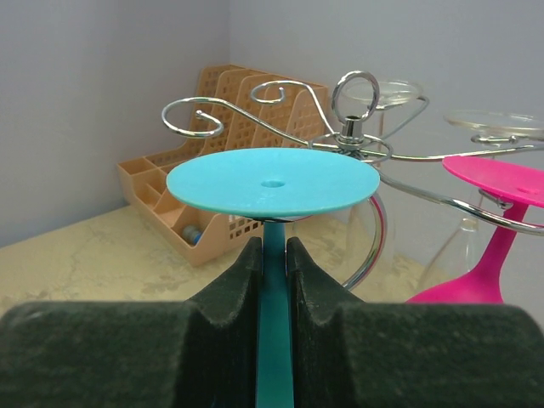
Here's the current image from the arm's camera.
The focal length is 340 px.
- Is point column 338, row 224 nearer to the point the photo was taken from than point column 145, row 388? Yes or no?
- no
- How far is point column 76, row 244 from me, looking through this camera?
- 63.6 cm
- So how far is point column 145, row 388 from point column 28, row 65?
- 74.6 cm
